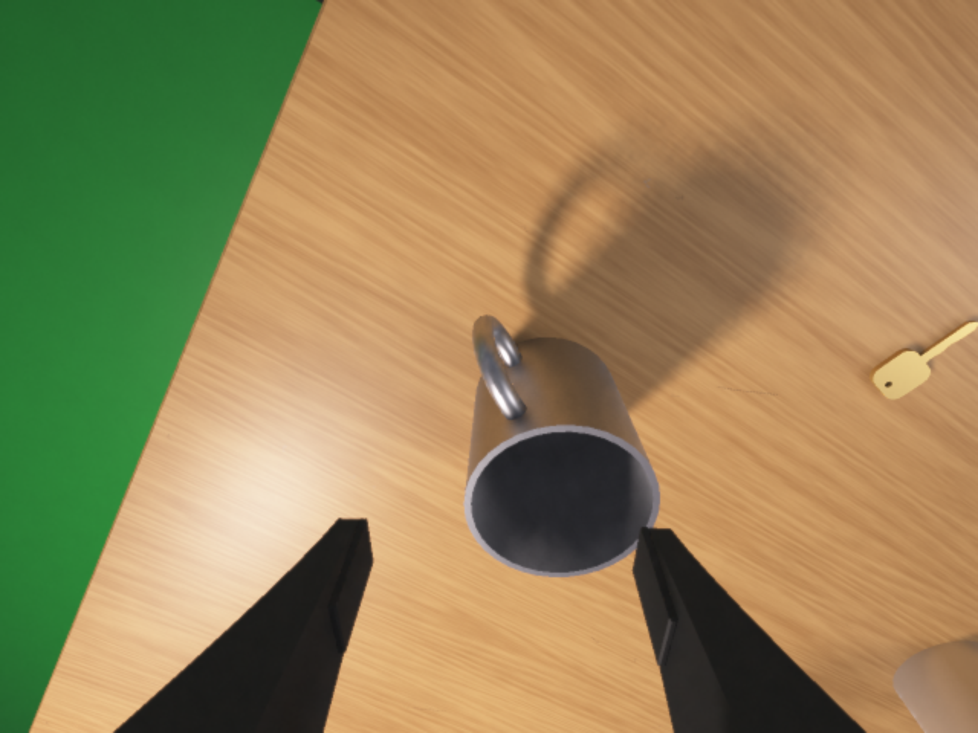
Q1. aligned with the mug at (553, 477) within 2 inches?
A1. nope

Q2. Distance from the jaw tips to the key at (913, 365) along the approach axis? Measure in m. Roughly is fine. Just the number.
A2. 0.16

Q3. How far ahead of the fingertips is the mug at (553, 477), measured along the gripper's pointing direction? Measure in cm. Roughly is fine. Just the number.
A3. 13

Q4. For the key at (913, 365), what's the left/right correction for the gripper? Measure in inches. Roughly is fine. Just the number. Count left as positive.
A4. -9

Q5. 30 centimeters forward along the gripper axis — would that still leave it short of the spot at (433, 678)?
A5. nope

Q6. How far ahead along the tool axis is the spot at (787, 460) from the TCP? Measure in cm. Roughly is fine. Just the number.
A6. 16

